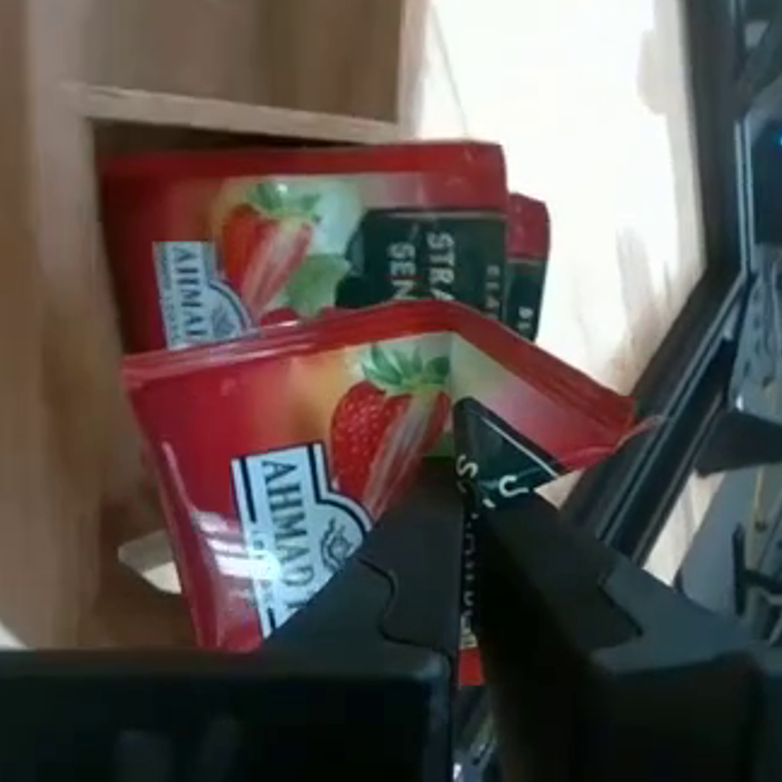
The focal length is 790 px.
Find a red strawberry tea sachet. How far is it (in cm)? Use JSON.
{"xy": [295, 416], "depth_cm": 10.0}
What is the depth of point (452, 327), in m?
0.10
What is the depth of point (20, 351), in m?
0.11
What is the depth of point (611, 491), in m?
0.36
